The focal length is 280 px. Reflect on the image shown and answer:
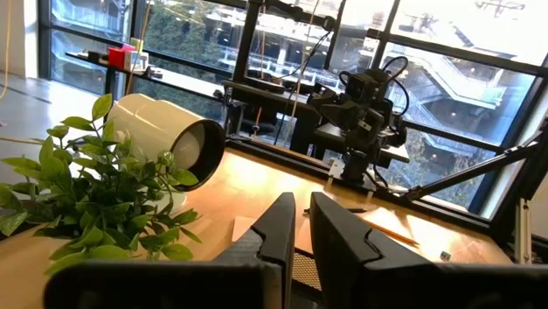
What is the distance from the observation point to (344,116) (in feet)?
1.846

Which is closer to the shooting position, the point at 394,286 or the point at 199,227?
the point at 394,286

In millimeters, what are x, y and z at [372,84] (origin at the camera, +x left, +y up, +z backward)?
(-195, 138, -557)

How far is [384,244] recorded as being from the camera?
6.6 cm

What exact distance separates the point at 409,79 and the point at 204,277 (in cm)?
239.9

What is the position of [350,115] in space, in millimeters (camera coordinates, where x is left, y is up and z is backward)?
(-151, 76, -561)

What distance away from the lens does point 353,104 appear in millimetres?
567

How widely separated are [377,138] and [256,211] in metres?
0.285

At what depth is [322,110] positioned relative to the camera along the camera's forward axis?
58.0 centimetres

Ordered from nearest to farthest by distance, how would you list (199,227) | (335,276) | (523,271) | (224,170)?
(523,271) → (335,276) → (199,227) → (224,170)

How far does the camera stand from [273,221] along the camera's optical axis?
8.0 centimetres

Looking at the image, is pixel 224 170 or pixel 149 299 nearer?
pixel 149 299

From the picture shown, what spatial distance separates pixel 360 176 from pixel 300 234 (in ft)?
1.046

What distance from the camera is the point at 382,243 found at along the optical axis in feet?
0.219

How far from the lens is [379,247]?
0.212 feet

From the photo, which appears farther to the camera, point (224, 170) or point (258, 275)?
point (224, 170)

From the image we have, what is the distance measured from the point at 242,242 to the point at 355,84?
554 millimetres

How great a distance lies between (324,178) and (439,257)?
32.3 cm

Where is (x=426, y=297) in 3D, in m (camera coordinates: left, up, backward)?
(-0.022, -0.021, -0.041)

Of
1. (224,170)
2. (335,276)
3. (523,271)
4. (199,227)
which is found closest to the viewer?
(523,271)

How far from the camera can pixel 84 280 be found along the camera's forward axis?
3.5 centimetres

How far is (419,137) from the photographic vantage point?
7.122 ft

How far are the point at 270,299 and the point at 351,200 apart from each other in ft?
2.174
